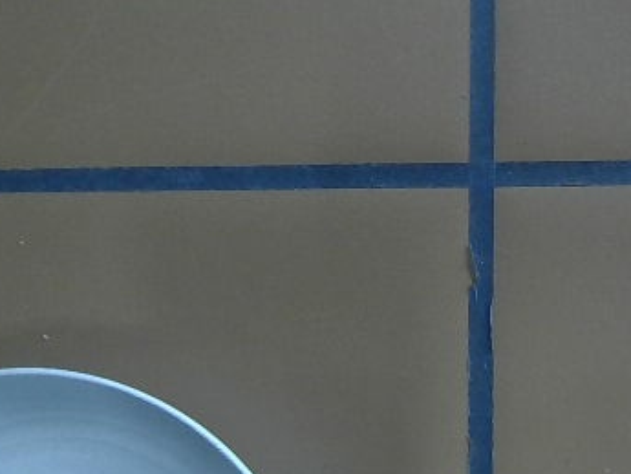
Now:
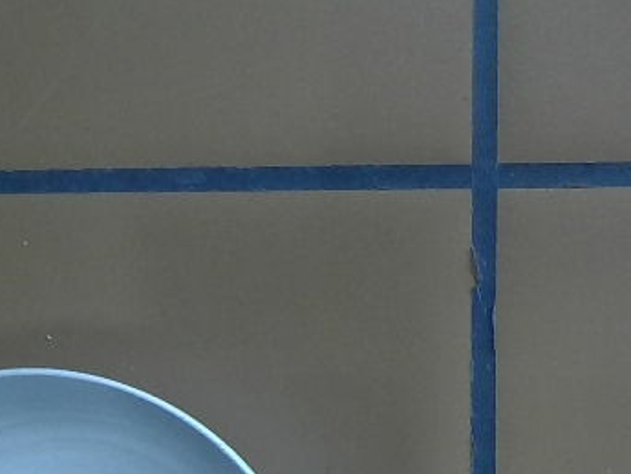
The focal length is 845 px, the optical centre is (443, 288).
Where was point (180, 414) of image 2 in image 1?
[177, 413]
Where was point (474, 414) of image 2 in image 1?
[472, 413]
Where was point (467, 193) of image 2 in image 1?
[464, 191]
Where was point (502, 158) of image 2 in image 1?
[499, 156]
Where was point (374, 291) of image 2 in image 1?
[371, 290]
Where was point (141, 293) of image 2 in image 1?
[138, 292]
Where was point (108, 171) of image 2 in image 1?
[105, 170]
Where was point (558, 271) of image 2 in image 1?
[556, 270]
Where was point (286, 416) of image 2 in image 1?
[283, 415]
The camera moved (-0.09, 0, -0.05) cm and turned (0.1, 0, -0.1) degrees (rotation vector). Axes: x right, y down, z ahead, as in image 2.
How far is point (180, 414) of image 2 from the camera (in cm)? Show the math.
In image 1: (177, 413)
Lens distortion: small
Without the rotation = (177, 413) rotated by (-0.1, 0, 0.1) degrees = (177, 414)
Parallax in x = 177 - 180 = -3 px, too small to triangulate
Estimated depth ~ 33.1 cm
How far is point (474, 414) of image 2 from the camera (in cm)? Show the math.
In image 1: (472, 413)
Lens distortion: small
Without the rotation = (472, 413) rotated by (-0.1, 0, 0.1) degrees = (472, 415)
Parallax in x = 472 - 474 = -2 px, too small to triangulate
Estimated depth ~ 34.7 cm
